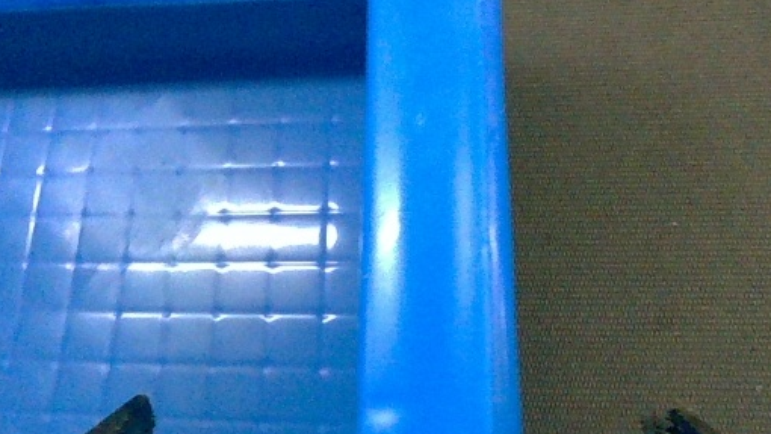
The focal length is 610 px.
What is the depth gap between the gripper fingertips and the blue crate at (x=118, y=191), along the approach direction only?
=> The blue crate at (x=118, y=191): 16.7 cm.
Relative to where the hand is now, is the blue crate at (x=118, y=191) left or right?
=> Going by the photo, left.
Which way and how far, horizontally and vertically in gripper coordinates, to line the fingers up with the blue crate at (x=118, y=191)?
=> You'd move 10.9 cm to the left and 2.9 cm down.
